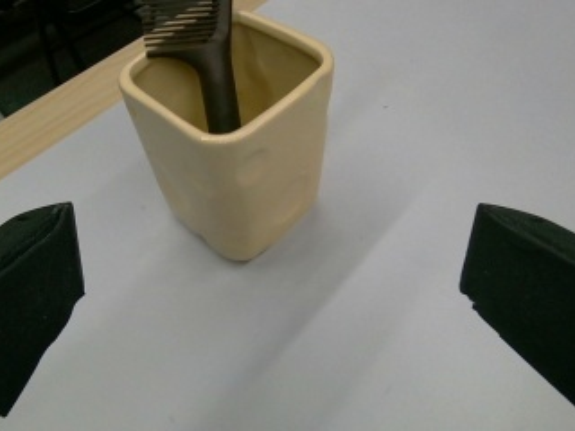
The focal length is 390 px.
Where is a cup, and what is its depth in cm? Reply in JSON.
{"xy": [238, 176], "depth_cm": 17.2}
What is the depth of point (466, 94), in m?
0.314
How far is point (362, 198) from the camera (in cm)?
26.5
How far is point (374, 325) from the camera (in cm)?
21.6
